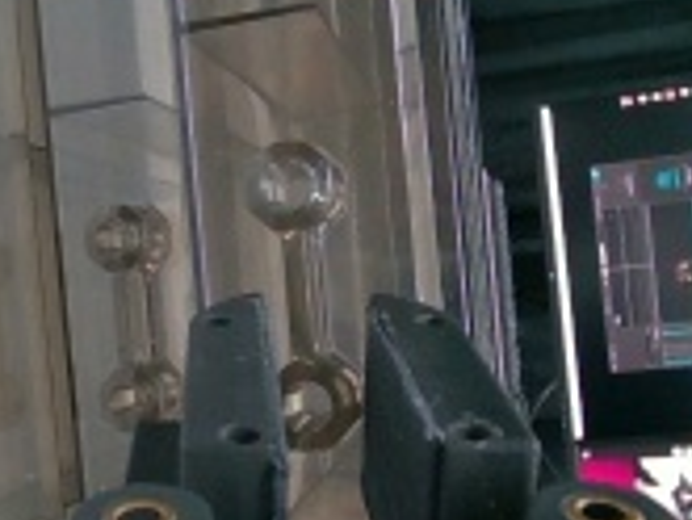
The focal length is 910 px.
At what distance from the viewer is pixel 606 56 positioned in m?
1.748

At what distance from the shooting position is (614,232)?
1.508 m

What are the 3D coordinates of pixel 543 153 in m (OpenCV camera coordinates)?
(0.310, -0.169, 1.520)

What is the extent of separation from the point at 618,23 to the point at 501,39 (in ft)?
0.683

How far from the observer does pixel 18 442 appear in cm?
14.9

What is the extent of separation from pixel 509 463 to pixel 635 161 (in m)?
1.503

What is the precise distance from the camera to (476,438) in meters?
0.081

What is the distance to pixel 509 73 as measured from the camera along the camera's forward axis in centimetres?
175.8

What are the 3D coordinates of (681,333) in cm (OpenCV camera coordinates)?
(52.2, 11.9, 149.9)

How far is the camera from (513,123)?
5.597ft

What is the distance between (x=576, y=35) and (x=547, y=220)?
1.402 ft

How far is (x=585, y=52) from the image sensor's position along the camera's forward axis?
1750mm

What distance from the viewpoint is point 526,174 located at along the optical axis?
5.407ft

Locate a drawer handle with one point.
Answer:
(308,295)
